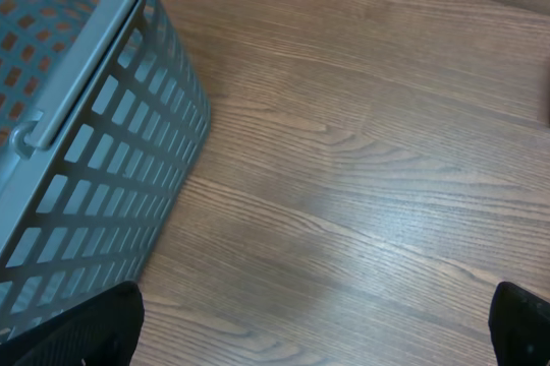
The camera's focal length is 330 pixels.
To center on the grey basket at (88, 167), the arm must translate left.
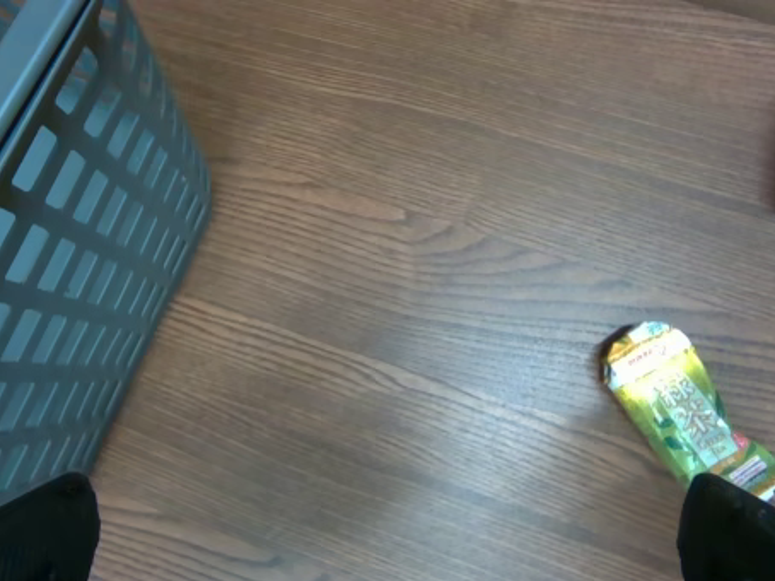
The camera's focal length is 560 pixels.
To center on the grey basket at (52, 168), the arm must translate left.
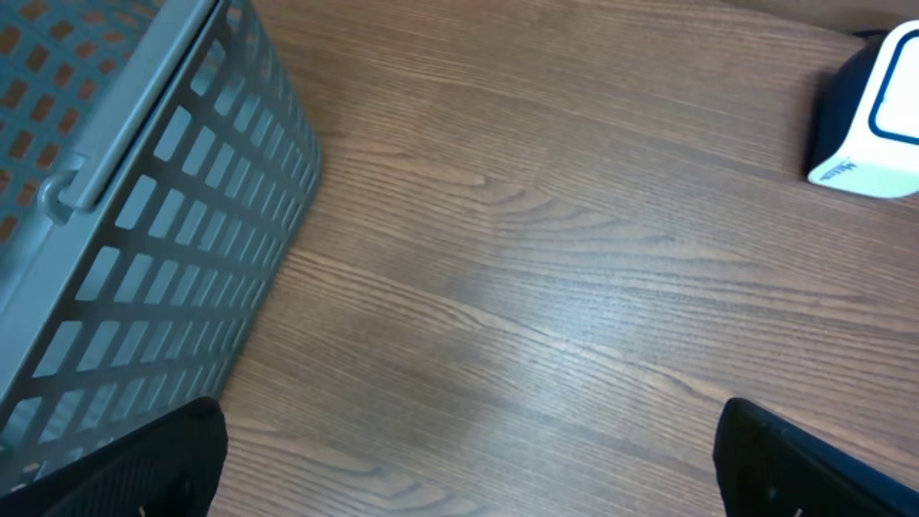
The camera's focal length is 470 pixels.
To center on the grey basket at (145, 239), the arm must translate left.
